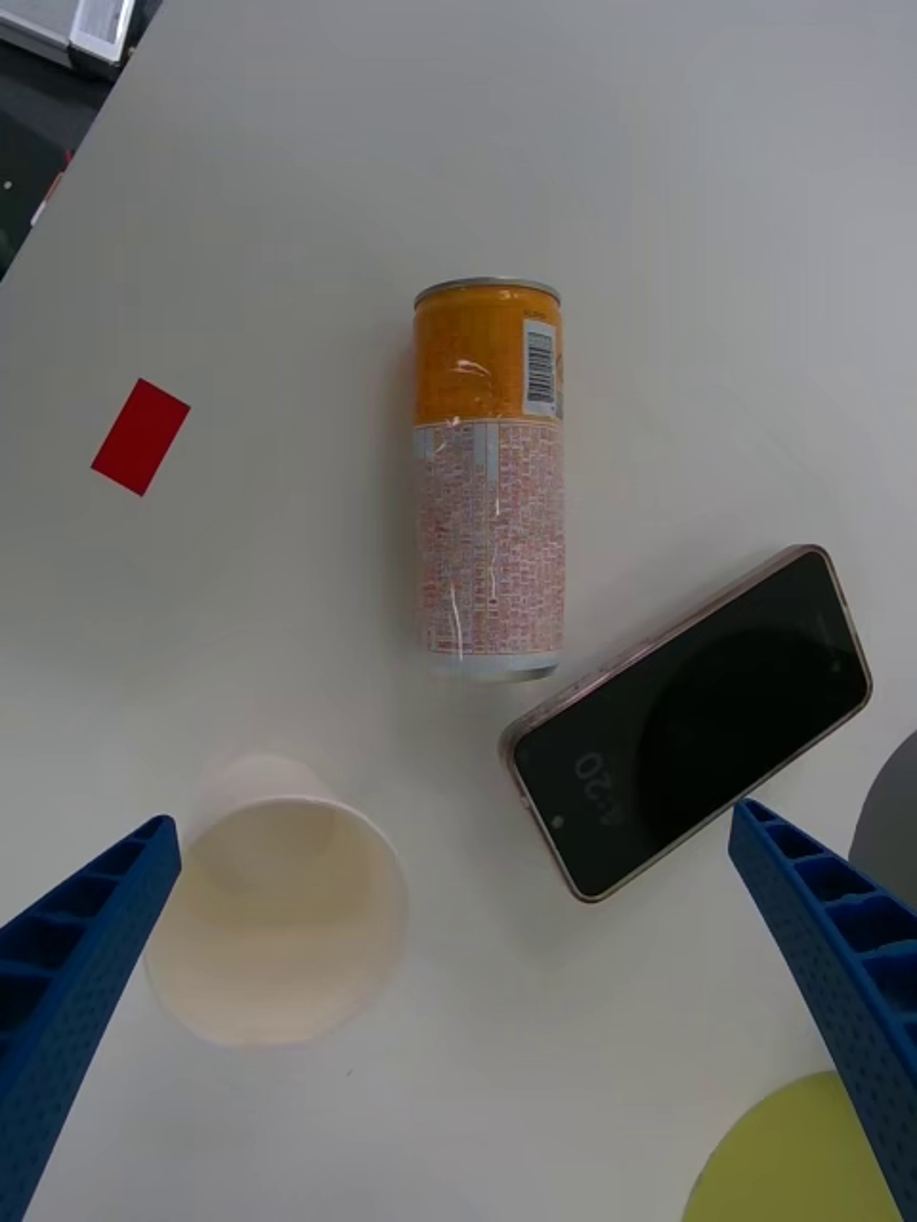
Jaw opening for the can? Answer in a sentence.
The real-world width of the can is close to 51 millimeters.
Need the can's length. Tell me briefly.
The length of the can is about 129 millimeters.
camera to the small cream paper cup distance pls
Answer in a sentence.
From where the picture was taken, the small cream paper cup is about 258 millimeters away.
